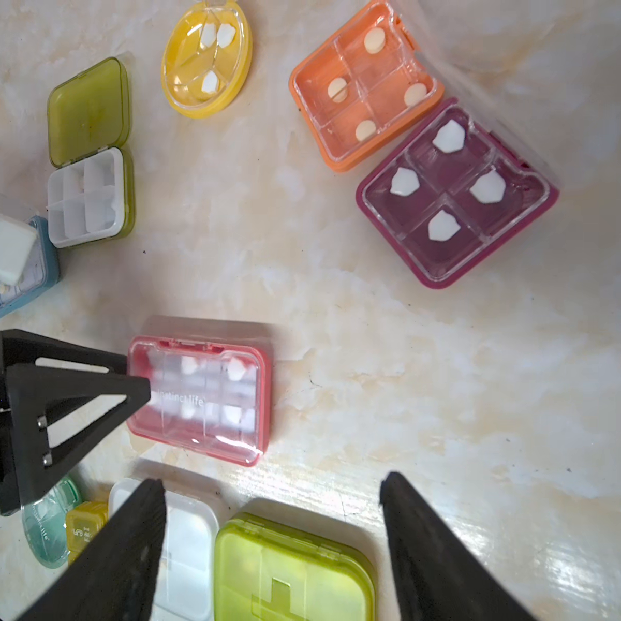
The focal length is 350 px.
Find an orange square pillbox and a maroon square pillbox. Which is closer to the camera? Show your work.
Orange square pillbox: pixel (366, 85), depth ≈ 19.9 cm
Maroon square pillbox: pixel (455, 194), depth ≈ 17.7 cm
Comparison: 17.7 < 19.9
Answer: maroon square pillbox
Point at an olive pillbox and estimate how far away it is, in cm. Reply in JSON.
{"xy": [89, 161], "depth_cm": 29.7}
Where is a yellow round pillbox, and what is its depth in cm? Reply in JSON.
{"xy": [207, 59], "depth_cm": 25.2}
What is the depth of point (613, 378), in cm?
15.6
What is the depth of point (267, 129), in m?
0.239
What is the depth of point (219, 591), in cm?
21.8
